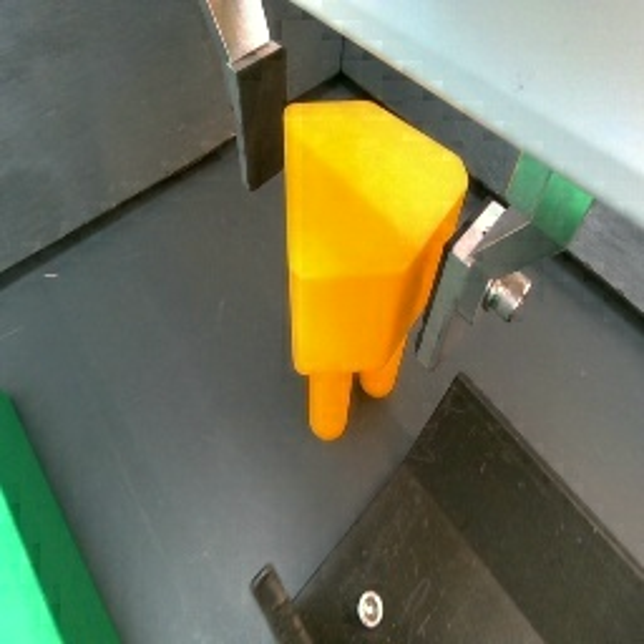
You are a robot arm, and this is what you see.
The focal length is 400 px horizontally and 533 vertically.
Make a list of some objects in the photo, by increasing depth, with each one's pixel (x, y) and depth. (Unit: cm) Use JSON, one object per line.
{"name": "green block", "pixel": [554, 202], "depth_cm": 9.0}
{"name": "green block", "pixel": [49, 594], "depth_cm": 12.0}

